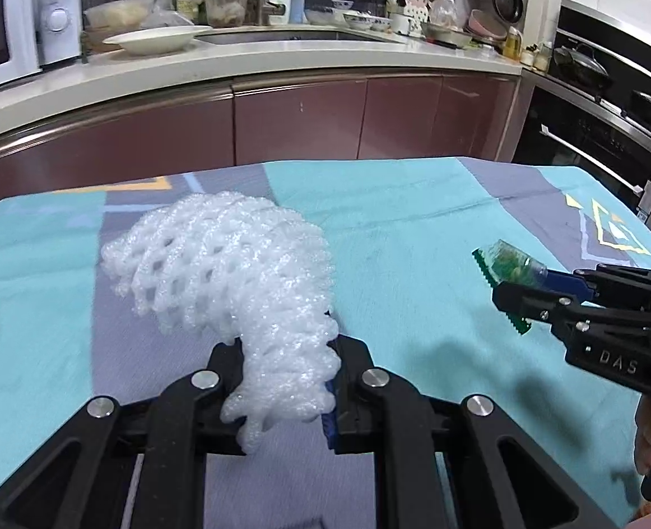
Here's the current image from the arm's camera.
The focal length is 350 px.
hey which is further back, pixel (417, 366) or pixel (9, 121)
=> Pixel (9, 121).
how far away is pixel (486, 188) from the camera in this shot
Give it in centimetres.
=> 39.4 centimetres.
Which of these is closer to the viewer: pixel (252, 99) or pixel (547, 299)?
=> Pixel (547, 299).
